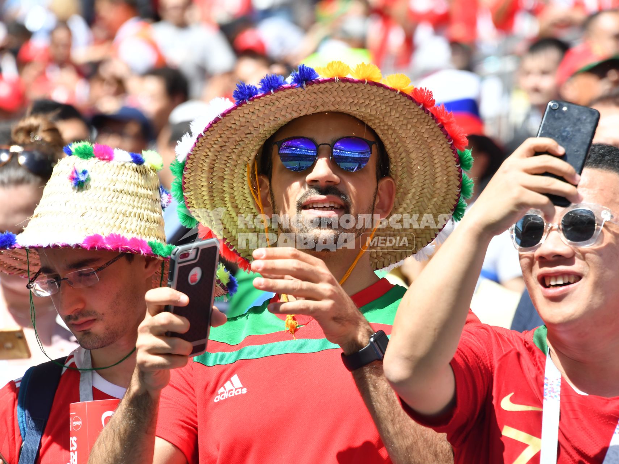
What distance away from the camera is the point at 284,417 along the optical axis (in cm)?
536

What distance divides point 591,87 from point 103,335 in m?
5.80

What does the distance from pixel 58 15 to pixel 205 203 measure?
19687mm

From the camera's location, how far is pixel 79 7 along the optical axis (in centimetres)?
2655

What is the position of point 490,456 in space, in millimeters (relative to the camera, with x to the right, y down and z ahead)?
(527, 653, 4749)

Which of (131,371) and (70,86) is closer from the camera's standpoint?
(131,371)

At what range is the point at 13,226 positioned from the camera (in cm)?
800

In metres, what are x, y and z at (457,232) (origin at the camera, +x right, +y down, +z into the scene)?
(0.36, 0.00, 3.95)

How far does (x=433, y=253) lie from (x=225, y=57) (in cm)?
1358

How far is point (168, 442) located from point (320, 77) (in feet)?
4.77

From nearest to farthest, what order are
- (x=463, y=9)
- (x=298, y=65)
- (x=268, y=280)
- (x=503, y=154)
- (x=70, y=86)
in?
(x=268, y=280) < (x=298, y=65) < (x=503, y=154) < (x=463, y=9) < (x=70, y=86)

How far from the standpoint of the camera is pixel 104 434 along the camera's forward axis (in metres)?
5.23

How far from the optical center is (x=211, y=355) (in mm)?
5891

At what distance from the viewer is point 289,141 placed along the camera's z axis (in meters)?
6.27

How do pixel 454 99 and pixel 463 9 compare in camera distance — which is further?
pixel 463 9

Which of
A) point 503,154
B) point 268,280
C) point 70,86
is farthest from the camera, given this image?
point 70,86

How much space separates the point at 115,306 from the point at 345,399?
51.7 inches

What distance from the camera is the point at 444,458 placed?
4.92 metres

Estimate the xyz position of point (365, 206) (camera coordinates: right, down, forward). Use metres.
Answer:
(0.22, -0.10, 6.29)

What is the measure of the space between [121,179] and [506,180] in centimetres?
300

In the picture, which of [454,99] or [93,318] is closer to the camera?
[93,318]

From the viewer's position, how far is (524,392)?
190 inches

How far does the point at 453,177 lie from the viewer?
6.57 meters
